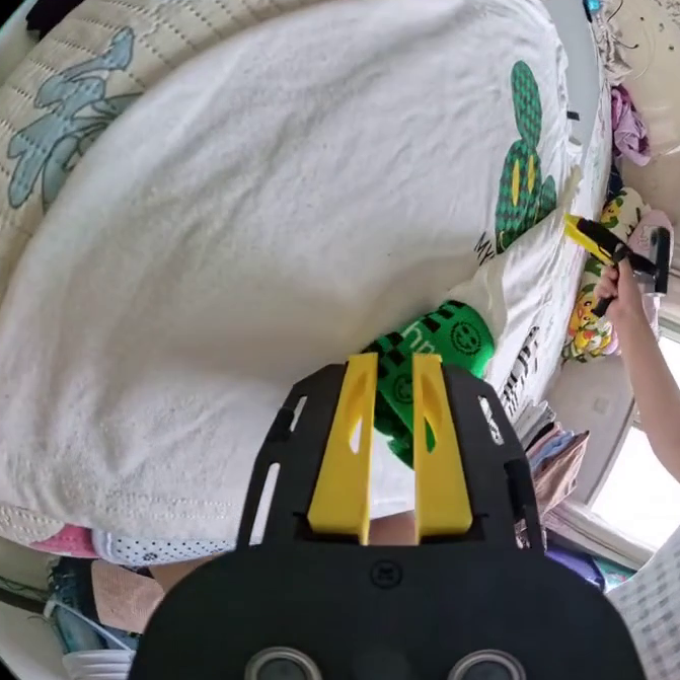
Q1. What is the Euclidean distance between the point at (299, 212) and the point at (562, 386)? Report lengths in centimeters. Round it. Return JSON.
A1. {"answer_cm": 169}

Q2. Where along the depth axis is the point at (299, 212), counting from the camera? Report lengths in centimeters. Round it. Return JSON.
A2. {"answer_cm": 11}

Q3. Which has the larger distance to the camera, the point at (222, 337) or the point at (562, 386)? Return JSON.
A3. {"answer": "point at (562, 386)"}

Q4. how far between the point at (181, 199) and the point at (256, 443)
Report lengths in centimeters. Round it. Return JSON.
A4. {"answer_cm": 11}

Q5. Does the point at (316, 537) or the point at (353, 121) sit farther from the camera? Return JSON.
A5. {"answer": "point at (353, 121)"}

